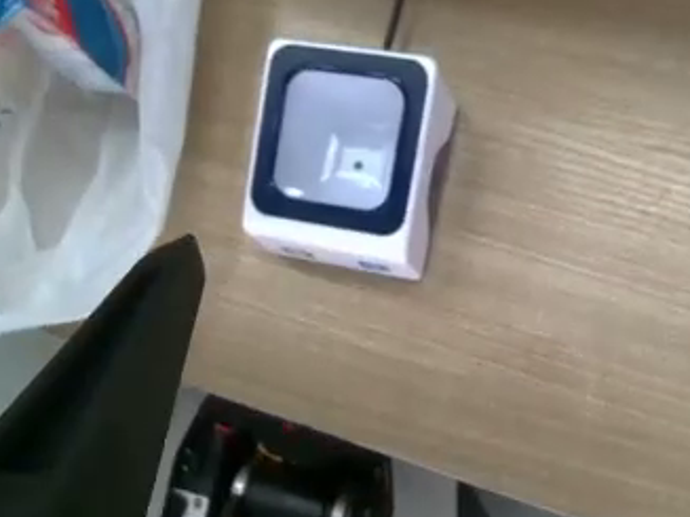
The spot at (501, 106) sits 37.5 cm from the camera.
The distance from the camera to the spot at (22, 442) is 8.6 cm.
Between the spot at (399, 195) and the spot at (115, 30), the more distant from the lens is the spot at (115, 30).
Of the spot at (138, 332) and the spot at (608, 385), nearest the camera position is the spot at (138, 332).
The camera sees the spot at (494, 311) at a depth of 35.8 cm.
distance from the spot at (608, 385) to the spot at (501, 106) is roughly 16.0 cm
